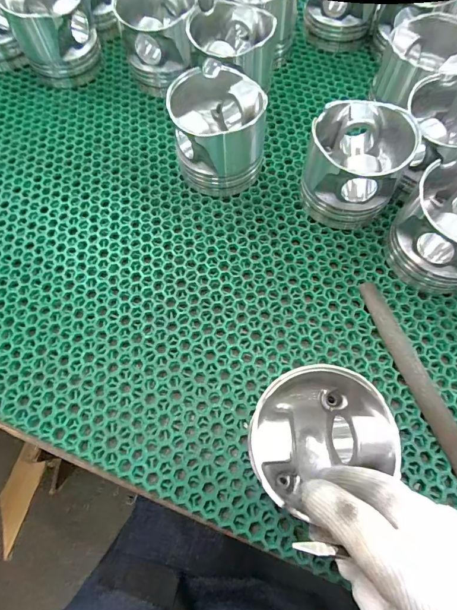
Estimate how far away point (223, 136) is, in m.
0.30
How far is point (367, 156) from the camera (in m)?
0.28
